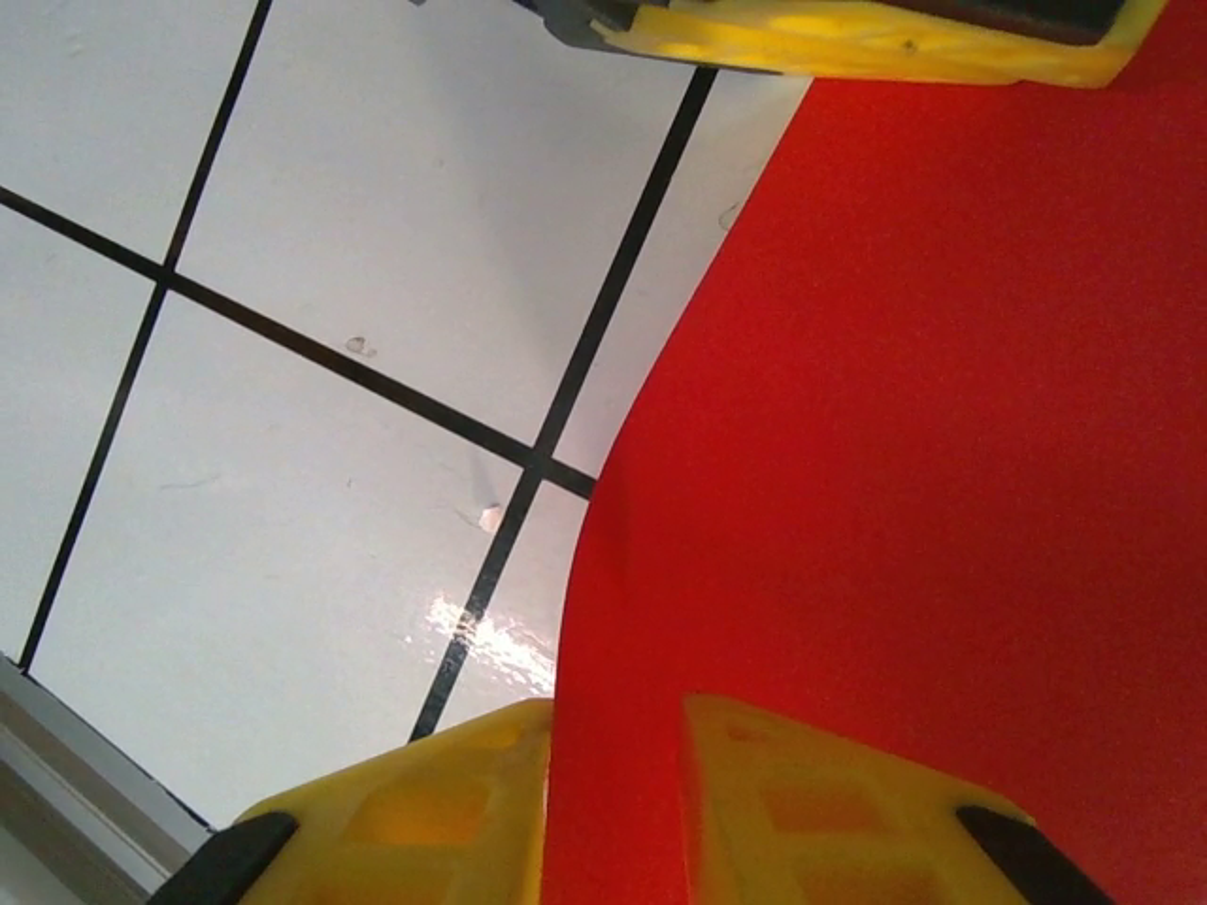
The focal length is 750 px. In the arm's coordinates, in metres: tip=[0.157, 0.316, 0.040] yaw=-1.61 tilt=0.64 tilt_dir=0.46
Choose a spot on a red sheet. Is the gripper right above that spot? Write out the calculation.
Red sheet: at (898, 513)
Spot straight below the gripper: (674, 691)
Offset right in the picture: about 0.035 m
Offset up in the picture: about 0.027 m
Picture right, in the arm's axes = (cos(yaw), sin(yaw)) = (cos(-1.61), sin(-1.61)) = (-0.039, -0.999)
Picture up, in the arm's axes = (-sin(yaw), cos(yaw)) = (0.999, -0.039)
Move = offset right * picture right + offset up * picture up = 0.035 * (-0.039, -0.999) + 0.027 * (0.999, -0.039) = (0.026, -0.036) m
Target = tip + move = (0.157, 0.316) + (0.026, -0.036) = (0.183, 0.280) m
Length of the move = sqrt(0.026^2 + (-0.036)^2) = 0.044 m
Lined up (within 0.02 m)? 0.044 >= 0.02, so no
